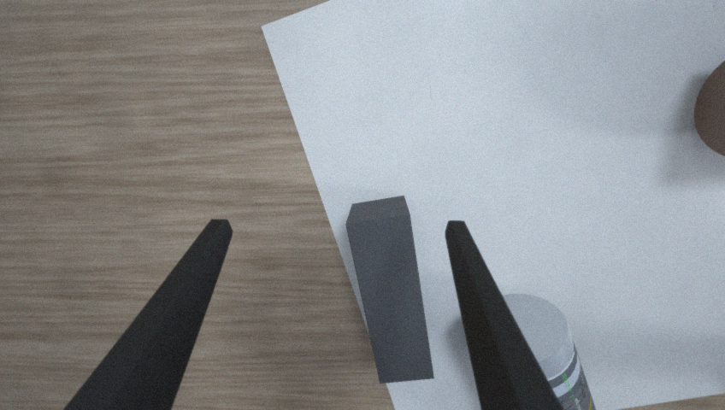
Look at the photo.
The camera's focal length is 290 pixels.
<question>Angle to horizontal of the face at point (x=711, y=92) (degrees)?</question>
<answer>90</answer>
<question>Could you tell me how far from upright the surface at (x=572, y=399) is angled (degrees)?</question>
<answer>66</answer>
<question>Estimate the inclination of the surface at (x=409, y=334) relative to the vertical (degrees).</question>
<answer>90</answer>
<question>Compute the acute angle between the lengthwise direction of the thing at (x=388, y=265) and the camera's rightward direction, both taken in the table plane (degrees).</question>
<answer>79</answer>
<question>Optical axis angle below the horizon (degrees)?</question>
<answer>73</answer>
